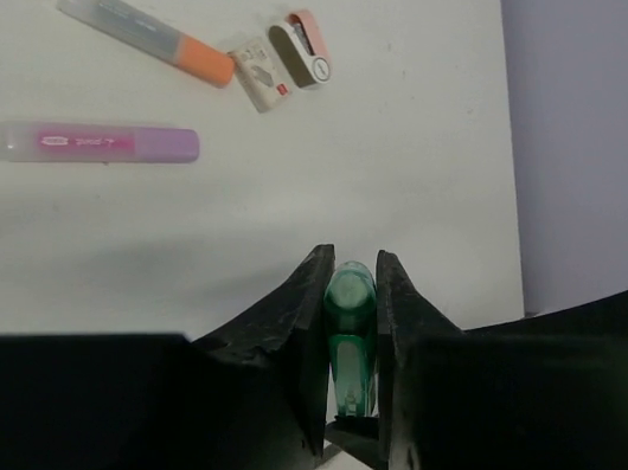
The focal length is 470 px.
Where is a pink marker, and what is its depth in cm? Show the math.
Location: (25, 141)
Opposite edges: (98, 125), (98, 161)
Span in pixels = 161 - 125 = 36 px
Physical span ~ 2.2 cm
Distance = focal length * physical span / span in pixels = 470 * 2.2 / 36 = 28.7 cm
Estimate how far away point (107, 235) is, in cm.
30.7
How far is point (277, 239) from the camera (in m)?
0.409
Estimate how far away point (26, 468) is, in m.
0.029
